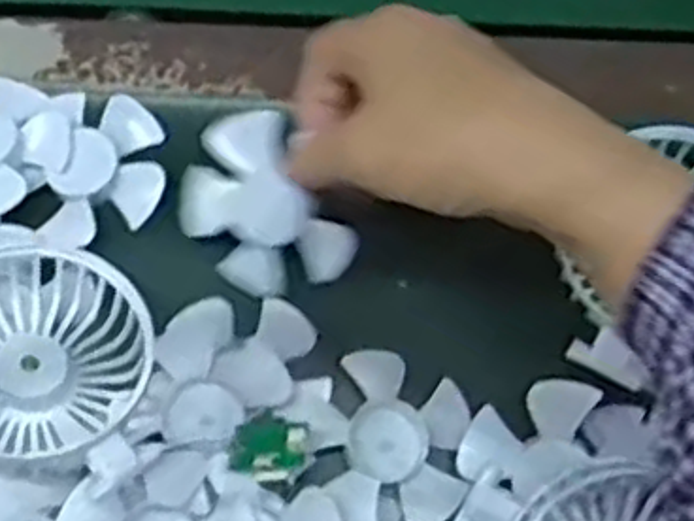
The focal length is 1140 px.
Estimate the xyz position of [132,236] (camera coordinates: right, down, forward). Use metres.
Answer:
(-0.091, -0.010, 0.481)

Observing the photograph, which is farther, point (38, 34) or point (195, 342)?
point (38, 34)

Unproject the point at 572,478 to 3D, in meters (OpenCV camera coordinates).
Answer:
(0.081, 0.079, 0.419)

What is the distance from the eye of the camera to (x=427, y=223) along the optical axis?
19.60 inches

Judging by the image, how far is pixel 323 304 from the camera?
0.482 meters

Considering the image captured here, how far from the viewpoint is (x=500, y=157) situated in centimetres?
35.5

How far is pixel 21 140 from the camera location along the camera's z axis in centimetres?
48.1

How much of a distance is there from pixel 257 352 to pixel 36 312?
0.295 feet

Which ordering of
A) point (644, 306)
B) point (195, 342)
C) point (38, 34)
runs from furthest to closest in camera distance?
1. point (38, 34)
2. point (195, 342)
3. point (644, 306)

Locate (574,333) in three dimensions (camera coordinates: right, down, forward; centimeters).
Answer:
(9.1, 2.9, 46.0)

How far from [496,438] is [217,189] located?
146 mm

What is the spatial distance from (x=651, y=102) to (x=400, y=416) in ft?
0.601

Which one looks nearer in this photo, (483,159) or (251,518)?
(483,159)

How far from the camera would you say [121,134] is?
19.39 inches

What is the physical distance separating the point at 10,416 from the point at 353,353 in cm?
13.5

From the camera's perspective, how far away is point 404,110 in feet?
1.201

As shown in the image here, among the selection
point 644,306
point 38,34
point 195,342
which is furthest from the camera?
point 38,34

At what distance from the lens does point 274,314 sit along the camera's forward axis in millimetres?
469

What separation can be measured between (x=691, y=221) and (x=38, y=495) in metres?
0.250

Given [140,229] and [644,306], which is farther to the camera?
[140,229]

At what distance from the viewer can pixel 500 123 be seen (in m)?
0.356

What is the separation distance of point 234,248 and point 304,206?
3.8 centimetres

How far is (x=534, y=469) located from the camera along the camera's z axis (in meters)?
0.429
